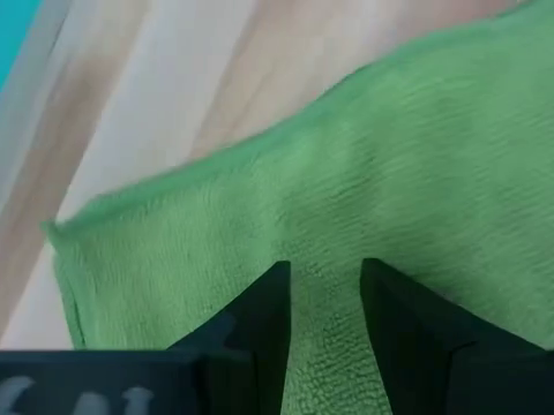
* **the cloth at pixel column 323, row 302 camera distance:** 0.113 m.
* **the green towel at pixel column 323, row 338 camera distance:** 0.111 m.
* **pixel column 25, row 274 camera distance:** 0.148 m.
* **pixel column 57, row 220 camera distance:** 0.148 m.
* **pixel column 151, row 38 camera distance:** 0.152 m.
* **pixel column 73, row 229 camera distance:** 0.142 m.
